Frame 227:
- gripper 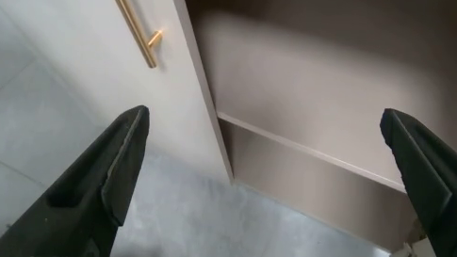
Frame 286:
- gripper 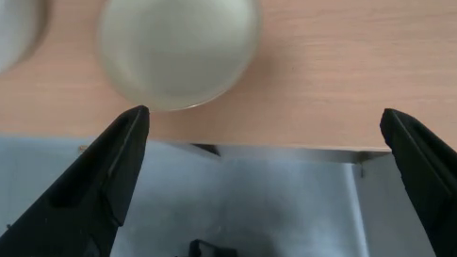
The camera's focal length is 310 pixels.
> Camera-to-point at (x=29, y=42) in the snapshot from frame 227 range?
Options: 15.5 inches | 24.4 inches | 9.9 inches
24.4 inches
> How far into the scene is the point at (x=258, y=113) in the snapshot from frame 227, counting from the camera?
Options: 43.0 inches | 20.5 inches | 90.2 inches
20.5 inches
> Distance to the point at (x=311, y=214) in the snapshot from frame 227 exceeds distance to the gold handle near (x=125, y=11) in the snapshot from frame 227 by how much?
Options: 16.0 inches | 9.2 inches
16.0 inches
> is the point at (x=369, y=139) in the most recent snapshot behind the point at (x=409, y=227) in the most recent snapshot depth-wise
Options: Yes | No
No
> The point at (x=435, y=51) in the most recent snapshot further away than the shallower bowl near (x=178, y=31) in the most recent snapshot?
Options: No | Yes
No
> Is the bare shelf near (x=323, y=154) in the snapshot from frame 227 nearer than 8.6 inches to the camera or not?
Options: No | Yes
No
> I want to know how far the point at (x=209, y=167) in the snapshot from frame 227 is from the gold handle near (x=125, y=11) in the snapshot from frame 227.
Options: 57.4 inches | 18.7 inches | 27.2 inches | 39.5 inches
18.7 inches
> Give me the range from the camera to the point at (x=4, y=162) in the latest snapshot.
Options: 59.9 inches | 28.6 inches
28.6 inches
